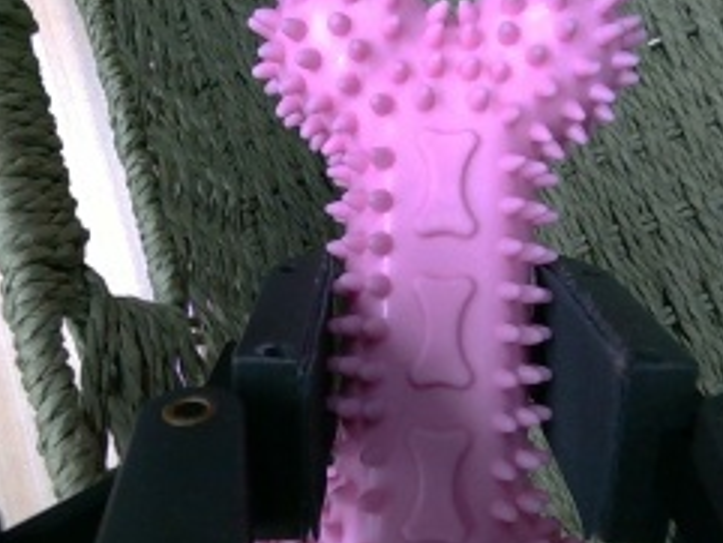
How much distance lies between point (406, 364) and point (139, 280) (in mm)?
170

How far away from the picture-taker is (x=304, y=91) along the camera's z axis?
0.282ft

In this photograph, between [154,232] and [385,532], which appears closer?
[385,532]

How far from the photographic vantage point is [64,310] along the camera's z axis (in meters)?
0.10

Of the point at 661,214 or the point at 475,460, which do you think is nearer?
the point at 475,460

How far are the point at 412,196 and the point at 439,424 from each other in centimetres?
2.8

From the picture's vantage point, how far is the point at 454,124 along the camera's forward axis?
0.08 metres

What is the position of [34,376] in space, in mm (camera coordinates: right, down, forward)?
(-47, 15, 94)

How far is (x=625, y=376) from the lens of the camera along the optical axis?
0.07 m

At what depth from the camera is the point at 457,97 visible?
0.08 meters

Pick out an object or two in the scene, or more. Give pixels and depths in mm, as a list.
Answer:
- pink spiked bone toy (451, 268): 79 mm

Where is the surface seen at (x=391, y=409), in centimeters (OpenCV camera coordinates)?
(0.4, 1.6, 7.8)

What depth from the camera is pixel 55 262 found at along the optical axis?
101 millimetres

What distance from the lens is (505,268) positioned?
0.258 ft

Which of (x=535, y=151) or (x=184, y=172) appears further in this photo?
(x=184, y=172)

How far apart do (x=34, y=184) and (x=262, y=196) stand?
11.3cm

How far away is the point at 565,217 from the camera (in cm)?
19.4
